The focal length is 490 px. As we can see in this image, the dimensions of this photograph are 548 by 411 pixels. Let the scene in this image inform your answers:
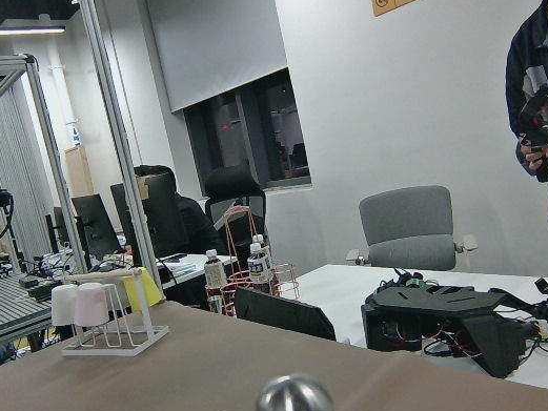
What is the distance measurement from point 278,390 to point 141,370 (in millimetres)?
888

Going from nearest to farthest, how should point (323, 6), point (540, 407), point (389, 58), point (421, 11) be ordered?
point (540, 407) < point (421, 11) < point (389, 58) < point (323, 6)

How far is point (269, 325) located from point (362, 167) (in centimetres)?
208.2

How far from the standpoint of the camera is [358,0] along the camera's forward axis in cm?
282.0

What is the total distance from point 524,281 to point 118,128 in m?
1.146

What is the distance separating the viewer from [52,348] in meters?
1.192

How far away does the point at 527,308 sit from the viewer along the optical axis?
103.9cm

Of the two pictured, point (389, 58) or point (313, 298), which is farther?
point (389, 58)

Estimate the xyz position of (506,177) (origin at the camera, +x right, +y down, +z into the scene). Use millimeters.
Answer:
(1152, -140, 2470)

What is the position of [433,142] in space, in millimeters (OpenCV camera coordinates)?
(868, -343, 2695)

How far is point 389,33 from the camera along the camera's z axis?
2730mm

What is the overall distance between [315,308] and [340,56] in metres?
2.322

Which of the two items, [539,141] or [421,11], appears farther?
[421,11]

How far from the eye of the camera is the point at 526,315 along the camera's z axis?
103.0cm

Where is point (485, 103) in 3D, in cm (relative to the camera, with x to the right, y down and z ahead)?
(104.3, -50.4, 245.9)

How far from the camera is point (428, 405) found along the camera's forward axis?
2.113ft

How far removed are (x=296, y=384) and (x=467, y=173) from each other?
2664 mm

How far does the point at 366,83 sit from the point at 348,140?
36.8 cm

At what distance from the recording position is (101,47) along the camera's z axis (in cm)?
130.6

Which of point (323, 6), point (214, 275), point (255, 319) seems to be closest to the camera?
point (255, 319)

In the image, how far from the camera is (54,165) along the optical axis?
5.913ft

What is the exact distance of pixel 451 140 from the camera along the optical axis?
2.622m

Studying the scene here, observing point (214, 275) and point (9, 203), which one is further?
point (214, 275)
